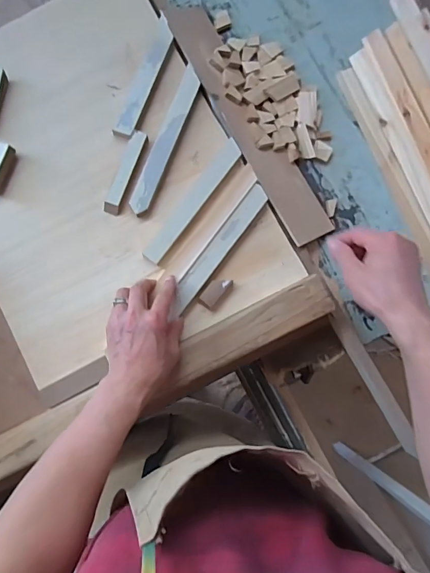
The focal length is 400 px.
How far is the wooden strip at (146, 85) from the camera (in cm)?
61.9
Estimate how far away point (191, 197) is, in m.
0.597
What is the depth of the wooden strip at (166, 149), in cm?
60.9
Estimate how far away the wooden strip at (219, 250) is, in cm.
58.1
